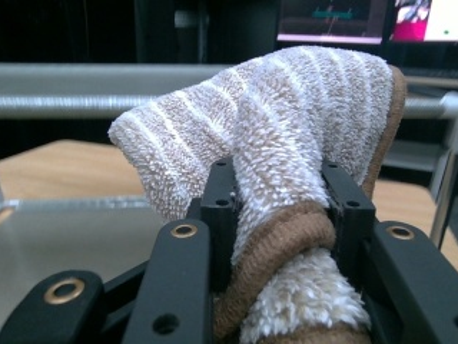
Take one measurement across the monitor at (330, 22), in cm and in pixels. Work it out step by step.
Physical span ≈ 53.3 cm
Edge pixels: (278, 22), (385, 22)
Span in the image = 385 - 278 = 107 px
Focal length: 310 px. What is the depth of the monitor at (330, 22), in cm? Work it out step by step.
Distance = focal length * physical span / span in the image = 310 * 53.3 / 107 = 154.4 cm
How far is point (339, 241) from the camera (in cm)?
7.9
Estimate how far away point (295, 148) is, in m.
0.092
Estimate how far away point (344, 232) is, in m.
0.078
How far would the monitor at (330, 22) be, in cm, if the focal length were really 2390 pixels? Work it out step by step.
Distance = focal length * physical span / span in the image = 2390 * 53.3 / 107 = 1190.5 cm
